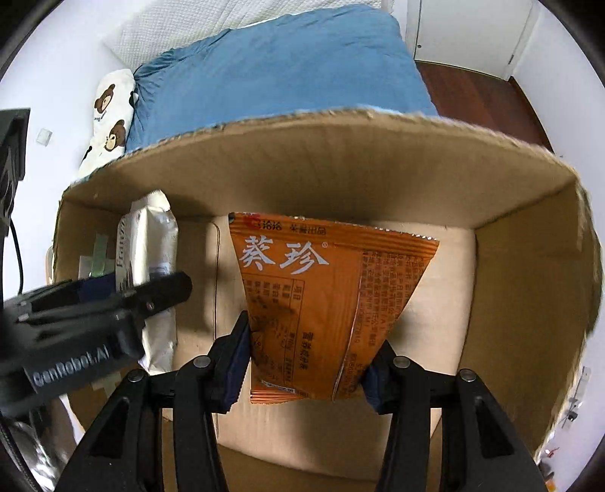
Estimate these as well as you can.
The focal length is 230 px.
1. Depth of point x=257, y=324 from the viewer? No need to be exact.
85 mm
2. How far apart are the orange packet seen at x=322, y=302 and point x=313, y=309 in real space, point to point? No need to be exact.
4 mm
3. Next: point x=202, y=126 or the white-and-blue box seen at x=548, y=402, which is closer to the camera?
I can't find the white-and-blue box in this picture.
